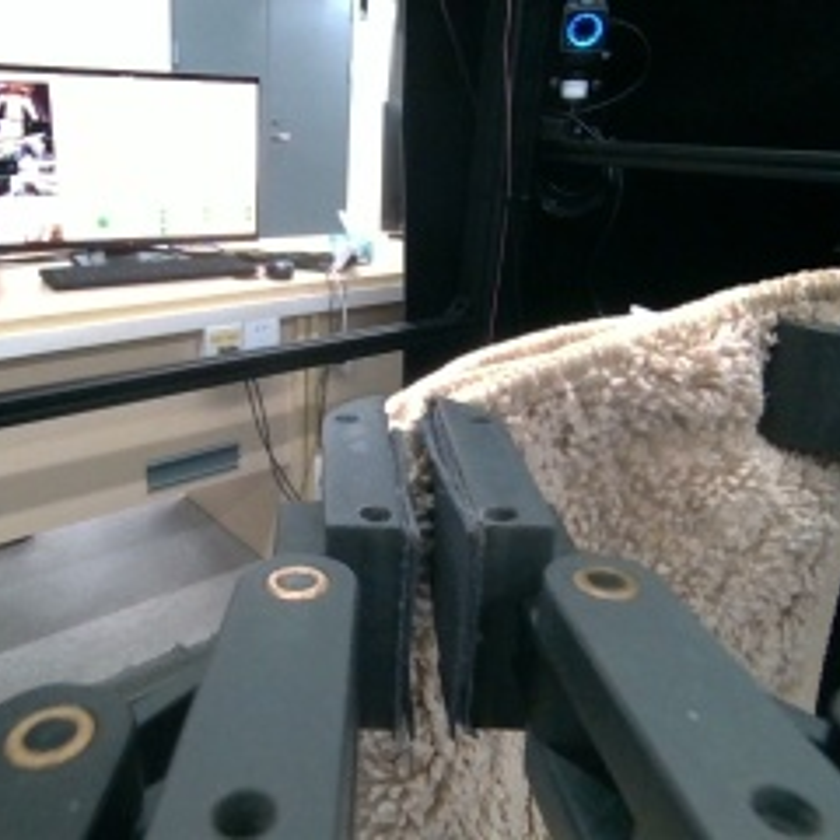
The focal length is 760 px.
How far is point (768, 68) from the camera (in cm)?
106.6
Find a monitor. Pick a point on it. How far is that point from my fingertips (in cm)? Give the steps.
Where the fingertips would meet: pixel (394, 470), depth ~ 11.4 cm
Monitor: pixel (110, 148), depth ~ 157.8 cm
Forward = object depth - fingertip depth = 157.8 - 11.4 = 146.4 cm
Right of the fingertips ~ -46.8 cm
Down from the fingertips ~ -57.4 cm
Straight-line distance = sqrt(forward**2 + right**2 + down**2) = sqrt(146.4**2 + (-46.8)**2 + (-57.4)**2) = 164.1 cm
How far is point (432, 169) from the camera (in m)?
1.313
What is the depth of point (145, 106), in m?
1.588
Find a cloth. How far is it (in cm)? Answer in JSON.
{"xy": [624, 393], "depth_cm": 13.2}
